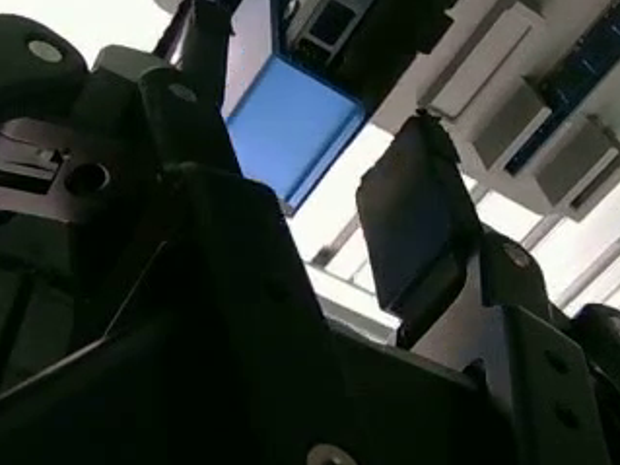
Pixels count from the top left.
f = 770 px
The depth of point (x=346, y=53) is 0.145 m.
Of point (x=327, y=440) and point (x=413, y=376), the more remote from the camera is point (x=413, y=376).
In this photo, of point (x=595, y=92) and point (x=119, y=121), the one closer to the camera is point (x=119, y=121).
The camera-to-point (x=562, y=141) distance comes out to 0.334 m.
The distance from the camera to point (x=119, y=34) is 0.301 m.
